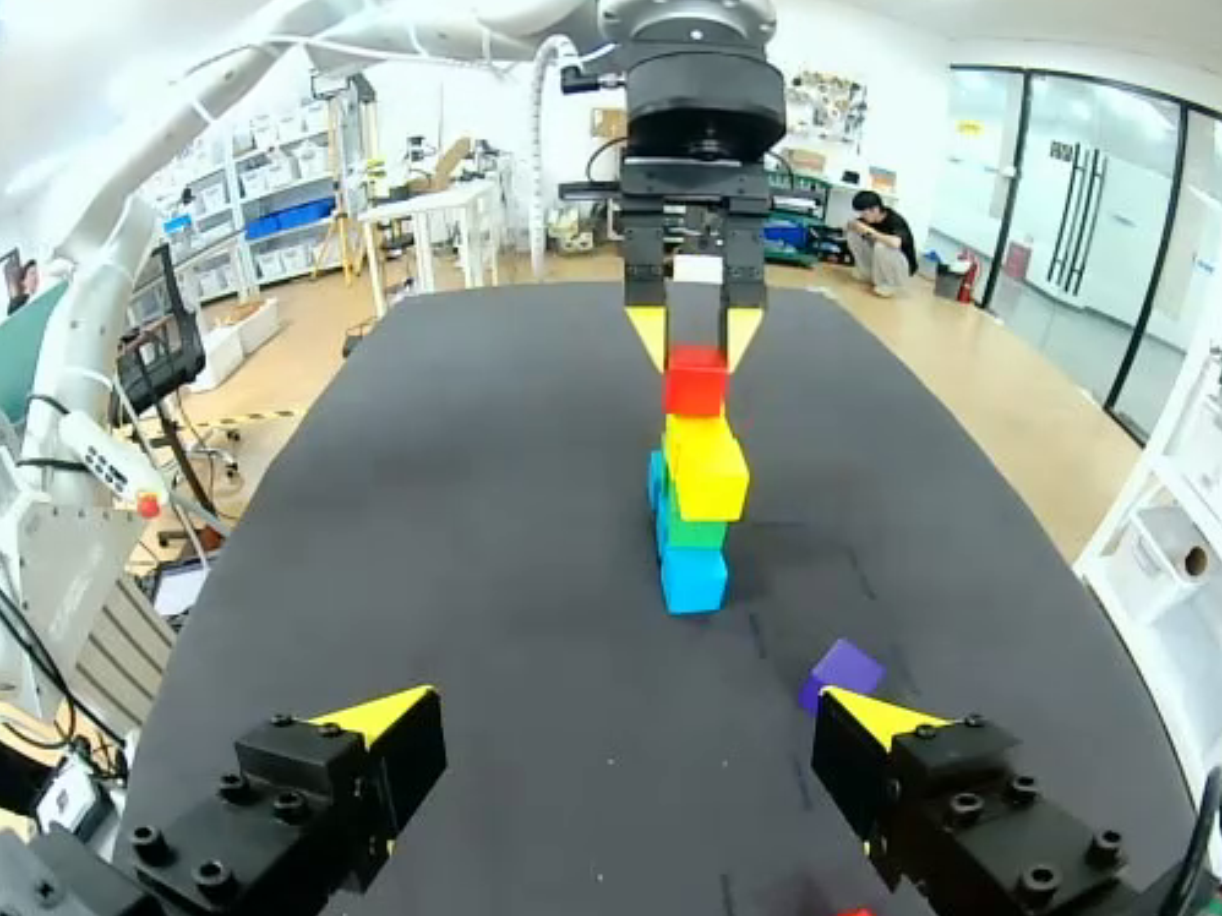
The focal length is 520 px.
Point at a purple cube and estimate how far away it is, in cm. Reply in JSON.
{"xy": [846, 667], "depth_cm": 23.2}
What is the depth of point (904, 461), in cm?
41.8
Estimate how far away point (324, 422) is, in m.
0.427
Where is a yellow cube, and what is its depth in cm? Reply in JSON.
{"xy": [706, 459], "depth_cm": 25.2}
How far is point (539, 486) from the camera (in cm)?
36.8
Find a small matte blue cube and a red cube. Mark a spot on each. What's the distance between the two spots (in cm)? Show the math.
Small matte blue cube: pixel (694, 574), depth ≈ 27.6 cm
Red cube: pixel (699, 373), depth ≈ 26.2 cm
Gap across the image ≈ 10.5 cm
Depth gap = 27.6 - 26.2 = 1.4 cm
Total distance = sqrt(gap across the image^2 + depth gap^2) = sqrt(10.5^2 + 1.4^2) = 10.6 cm
